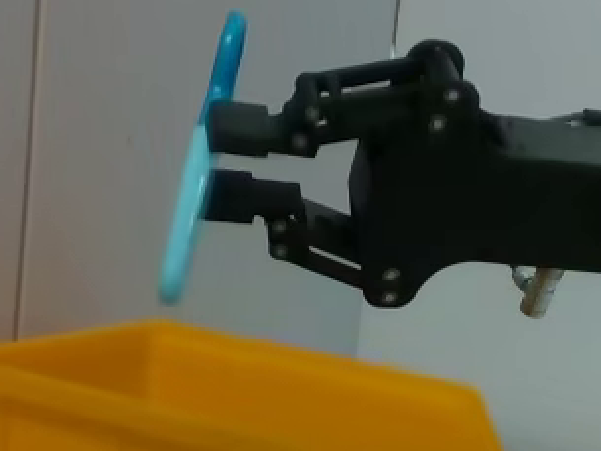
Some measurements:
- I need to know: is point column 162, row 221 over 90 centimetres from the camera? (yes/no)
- no
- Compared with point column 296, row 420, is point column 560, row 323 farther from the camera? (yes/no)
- yes
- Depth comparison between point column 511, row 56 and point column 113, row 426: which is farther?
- point column 511, row 56
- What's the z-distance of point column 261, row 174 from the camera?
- 76.0 centimetres
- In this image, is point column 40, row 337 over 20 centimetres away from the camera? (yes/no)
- yes
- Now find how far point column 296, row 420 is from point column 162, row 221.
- 15.5 centimetres
